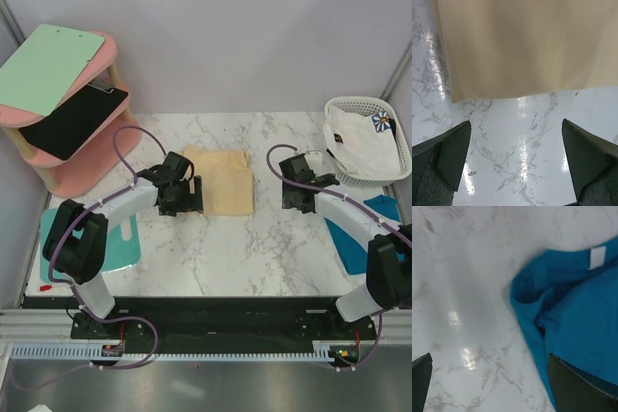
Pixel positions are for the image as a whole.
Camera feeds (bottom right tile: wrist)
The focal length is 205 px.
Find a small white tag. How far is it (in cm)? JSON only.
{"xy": [597, 257], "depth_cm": 24.9}
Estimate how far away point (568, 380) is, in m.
0.110
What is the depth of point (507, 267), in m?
0.225
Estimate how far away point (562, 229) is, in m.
0.237
